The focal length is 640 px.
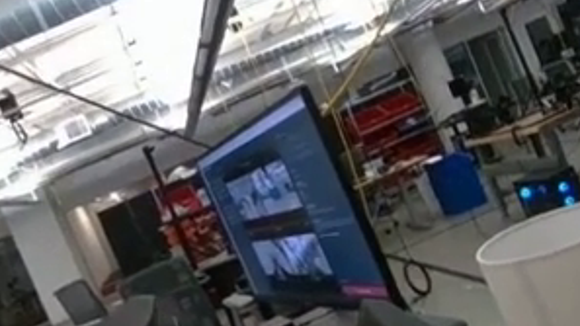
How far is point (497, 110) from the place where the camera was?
5980mm

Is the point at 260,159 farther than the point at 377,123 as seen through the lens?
No

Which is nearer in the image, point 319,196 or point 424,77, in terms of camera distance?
point 319,196

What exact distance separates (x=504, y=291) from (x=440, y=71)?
5.581 metres

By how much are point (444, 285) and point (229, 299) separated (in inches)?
89.25

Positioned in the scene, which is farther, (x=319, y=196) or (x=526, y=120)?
(x=526, y=120)

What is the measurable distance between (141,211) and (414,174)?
268.6 cm

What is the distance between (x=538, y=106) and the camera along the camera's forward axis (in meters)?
5.768

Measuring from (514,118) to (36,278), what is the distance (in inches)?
172.56

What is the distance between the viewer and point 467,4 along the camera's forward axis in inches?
231.89

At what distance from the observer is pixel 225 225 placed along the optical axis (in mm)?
1688

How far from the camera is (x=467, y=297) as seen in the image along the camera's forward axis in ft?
15.639

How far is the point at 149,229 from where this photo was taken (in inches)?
214.93

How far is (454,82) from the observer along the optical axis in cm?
605.7

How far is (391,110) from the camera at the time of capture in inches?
244.26

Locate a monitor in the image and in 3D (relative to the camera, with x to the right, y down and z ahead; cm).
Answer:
[288,223], at (-0.8, 12.8, 134.2)

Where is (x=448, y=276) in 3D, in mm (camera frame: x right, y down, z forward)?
(1286, 948, 5420)

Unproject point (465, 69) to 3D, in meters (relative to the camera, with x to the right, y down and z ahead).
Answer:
(1.533, -0.820, 6.017)
